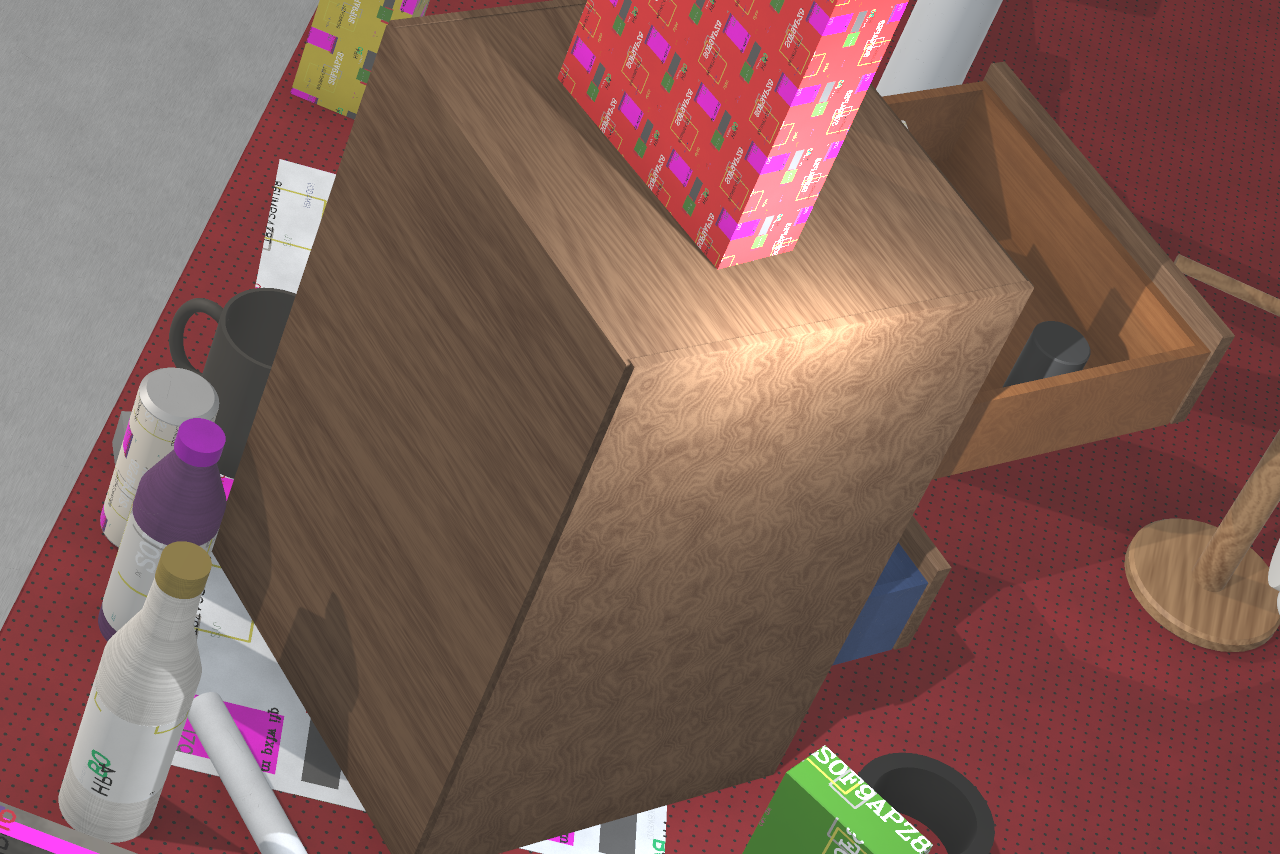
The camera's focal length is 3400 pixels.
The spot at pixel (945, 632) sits 2.48 meters from the camera.
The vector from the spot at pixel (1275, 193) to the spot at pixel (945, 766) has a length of 0.89 meters.
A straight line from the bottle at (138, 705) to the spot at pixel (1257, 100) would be 1.46 meters long.
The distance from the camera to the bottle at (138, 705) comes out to 2.02 meters.
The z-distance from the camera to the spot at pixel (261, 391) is 2.31 meters.
